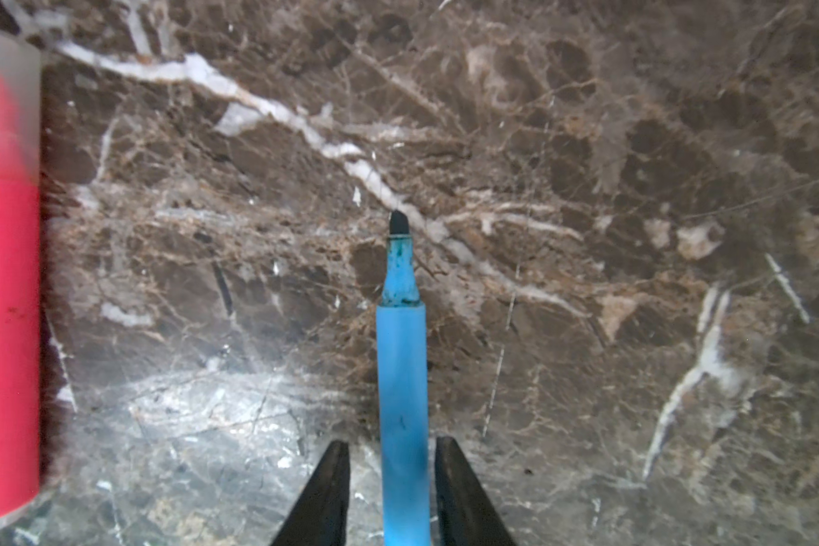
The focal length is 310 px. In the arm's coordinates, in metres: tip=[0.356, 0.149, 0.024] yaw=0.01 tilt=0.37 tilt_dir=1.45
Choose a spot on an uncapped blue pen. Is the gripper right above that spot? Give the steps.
Uncapped blue pen: pixel (400, 363)
Spot straight below the gripper: (393, 457)
Offset right in the image ≈ 0.002 m
Offset up in the image ≈ 0.028 m
Image right, in the arm's axes = (cos(yaw), sin(yaw)) = (cos(0.01), sin(0.01)) = (1.000, 0.010)
Image up, in the arm's axes = (-sin(yaw), cos(yaw)) = (-0.010, 1.000)
Move = offset right · image right + offset up · image up = 0.002 · (1.000, 0.010) + 0.028 · (-0.010, 1.000) = (0.002, 0.028) m
Goal = tip + move = (0.356, 0.149) + (0.002, 0.028) = (0.358, 0.177) m
Length of the move = √(0.002² + 0.028²) = 0.028 m
Lined up (within 0.02 m)? 0.028 ≥ 0.02, so no
